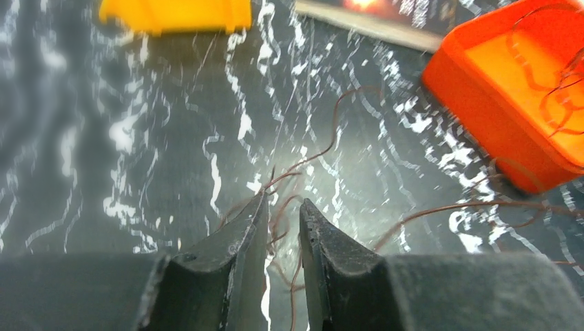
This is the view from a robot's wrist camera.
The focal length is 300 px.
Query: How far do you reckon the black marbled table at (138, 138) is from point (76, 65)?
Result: 0.130 m
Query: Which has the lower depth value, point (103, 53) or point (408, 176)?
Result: Point (408, 176)
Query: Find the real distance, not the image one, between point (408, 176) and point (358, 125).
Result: 0.075 m
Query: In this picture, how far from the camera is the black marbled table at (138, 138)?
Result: 0.304 m
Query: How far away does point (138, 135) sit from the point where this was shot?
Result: 0.305 m
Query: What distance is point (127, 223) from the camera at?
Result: 0.267 m
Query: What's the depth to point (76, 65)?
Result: 0.339 m
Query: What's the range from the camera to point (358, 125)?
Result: 0.324 m
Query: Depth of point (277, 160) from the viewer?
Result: 0.300 m
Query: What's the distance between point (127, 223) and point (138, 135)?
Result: 0.092 m
